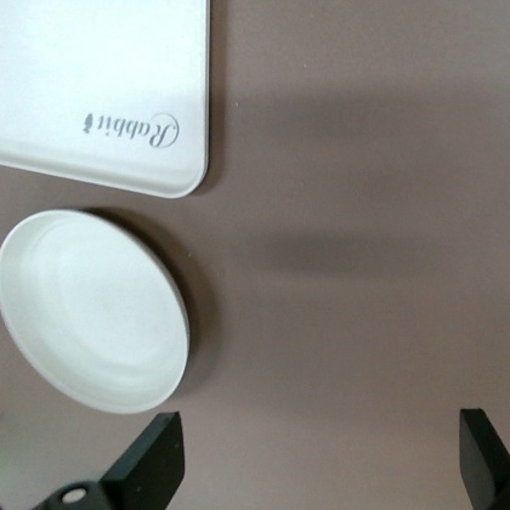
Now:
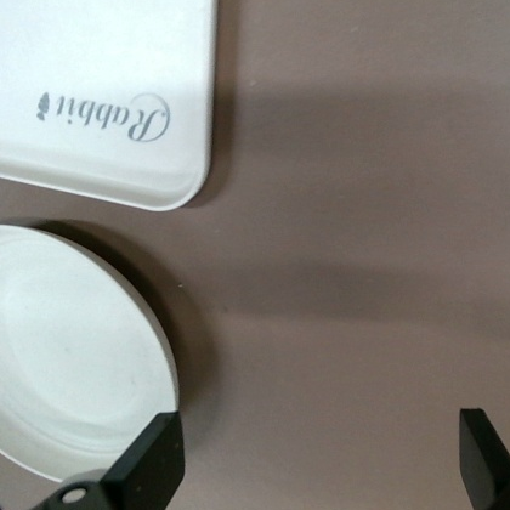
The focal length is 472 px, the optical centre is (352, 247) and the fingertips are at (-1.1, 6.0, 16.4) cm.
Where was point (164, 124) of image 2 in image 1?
[175, 134]
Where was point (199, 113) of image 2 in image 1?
[200, 125]
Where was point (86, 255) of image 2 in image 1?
[122, 233]
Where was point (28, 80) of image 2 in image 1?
[77, 103]
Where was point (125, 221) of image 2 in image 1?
[147, 206]
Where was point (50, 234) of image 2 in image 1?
[95, 217]
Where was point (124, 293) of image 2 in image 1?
[149, 259]
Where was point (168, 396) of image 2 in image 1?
[182, 342]
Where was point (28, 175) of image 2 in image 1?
[76, 173]
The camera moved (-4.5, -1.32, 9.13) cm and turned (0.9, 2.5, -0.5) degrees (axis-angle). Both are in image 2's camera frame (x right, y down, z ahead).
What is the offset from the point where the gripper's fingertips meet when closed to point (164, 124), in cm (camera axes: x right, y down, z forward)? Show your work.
In image 1: (175, 134)
Lens distortion: small
Corrected for the turn = (175, 134) rotated by (-0.9, -2.5, 0.5) degrees = (153, 138)
Disparity in y = 138 - 124 = 14 px
Pixels from centre = 138 - 247 = -109 px
Depth = (focal length * move down - pixels from centre * move ahead) / disparity = (472 * (-1.32) - (-109) * 9.13) / 14 = (-623.04 - (-995.17)) / 14 = 372.13 / 14 = 26.6 cm
Right of the camera = (x - centre x) * depth / focal length = (164 - 352) * 26.6 / 472 = -10.6 cm
Down from the camera = (y - centre y) * depth / focal length = (124 - 247) * 26.6 / 472 = -6.9 cm
Offset = (right, down, depth) - fingertips = (-10.6, -6.9, 26.6) - (-1.1, 6.0, 16.4) = (-9.5, -12.9, 10.2) cm
Would closing now pinch that exact spot? no
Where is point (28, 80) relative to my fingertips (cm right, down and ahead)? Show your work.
In image 1: (77, 103)
Lens distortion: small
Corrected for the turn = (77, 103) rotated by (-0.9, -2.5, 0.5) degrees = (51, 105)
Disparity in y = 105 - 80 = 25 px
Pixels from centre = 105 - 247 = -142 px
Depth = (focal length * move down - pixels from centre * move ahead) / disparity = (472 * (-1.32) - (-142) * 9.13) / 25 = (-623.04 - (-1296.46)) / 25 = 673.42 / 25 = 26.9 cm
Right of the camera ~ -18.8 cm
Down from the camera ~ -9.6 cm
Offset = (right, down, depth) - fingertips = (-18.8, -9.6, 26.9) - (-1.1, 6.0, 16.4) = (-17.7, -15.6, 10.5) cm
Would closing now pinch that exact spot? no
